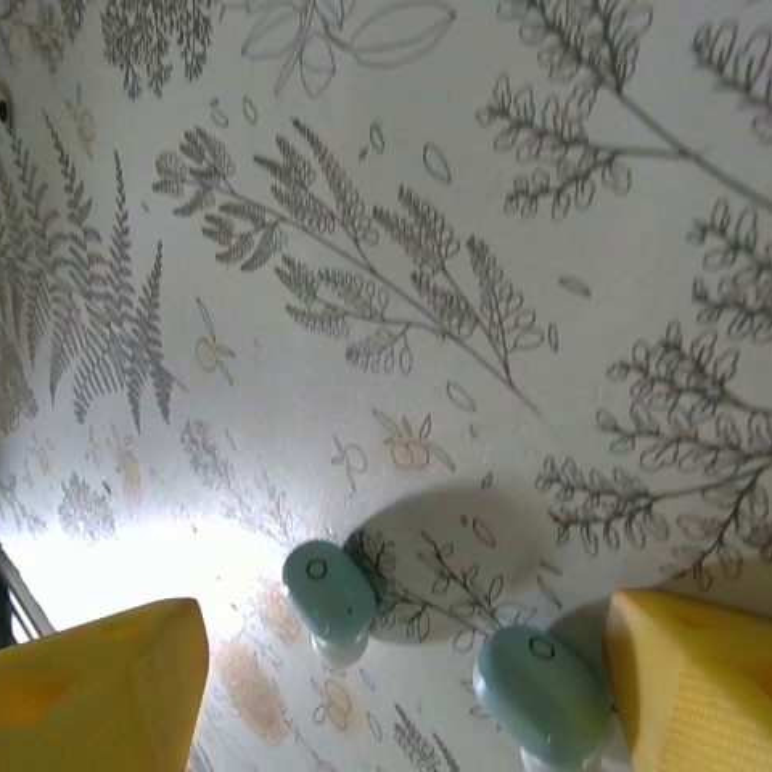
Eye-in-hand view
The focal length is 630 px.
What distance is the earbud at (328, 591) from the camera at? 4.8 inches
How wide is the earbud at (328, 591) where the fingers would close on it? 0.6 inches
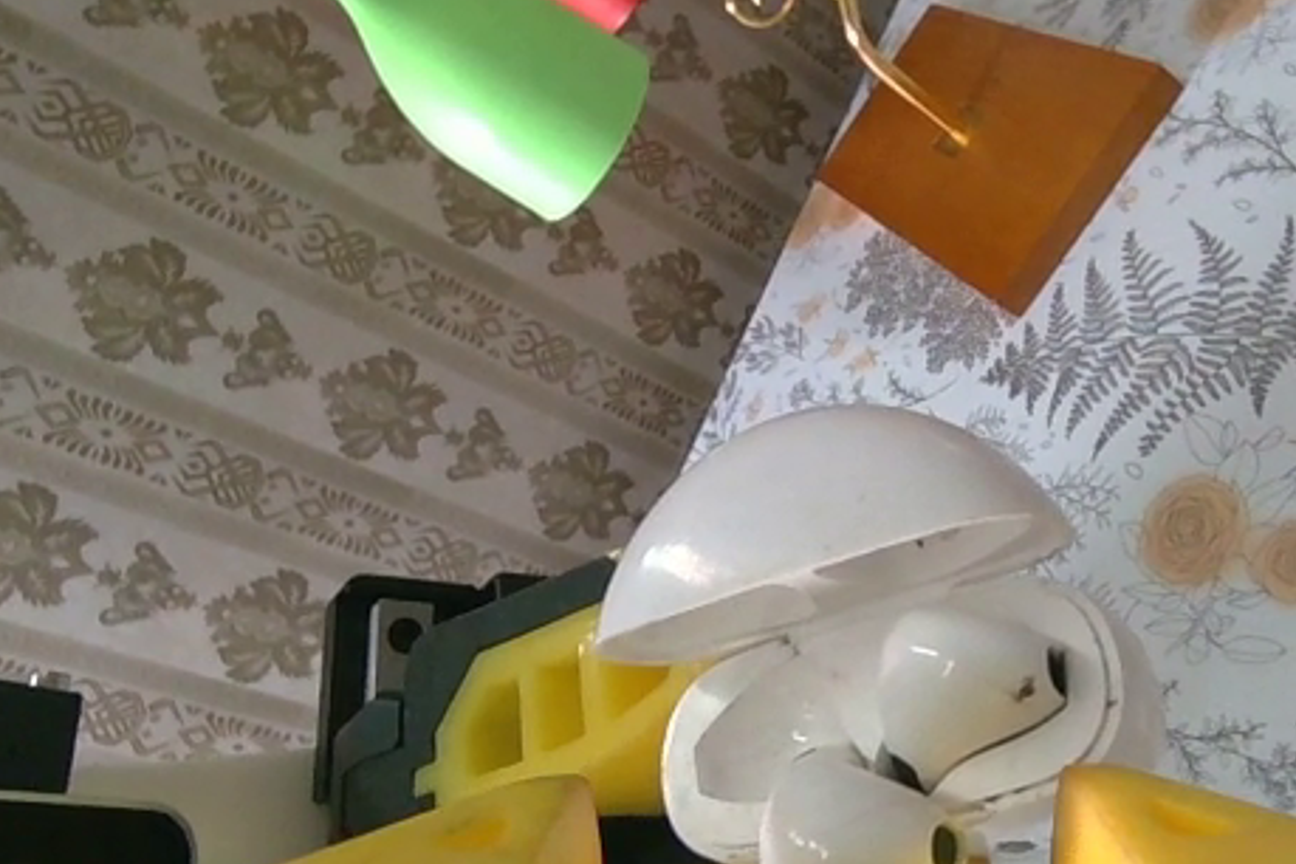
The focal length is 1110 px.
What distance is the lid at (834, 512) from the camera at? 3.7 inches
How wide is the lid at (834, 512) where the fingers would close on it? 0.7 inches
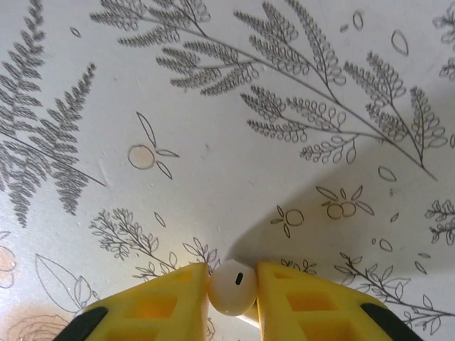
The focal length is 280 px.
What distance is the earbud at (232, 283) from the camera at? 3.3 inches
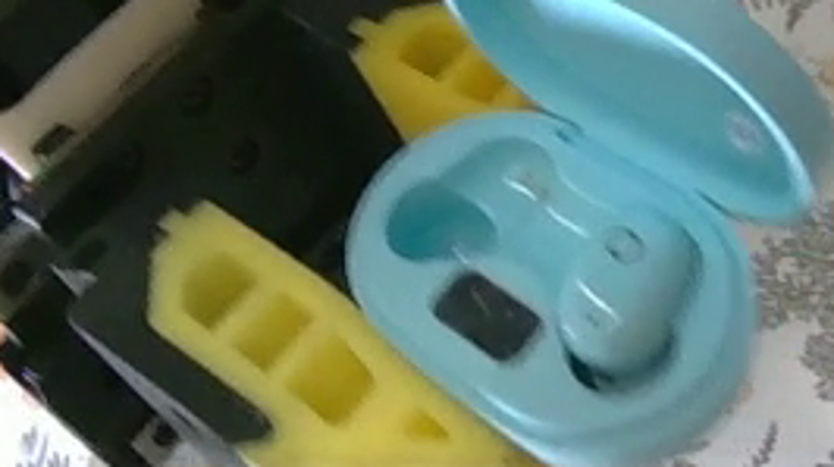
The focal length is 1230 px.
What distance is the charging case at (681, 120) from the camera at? 6.6 inches
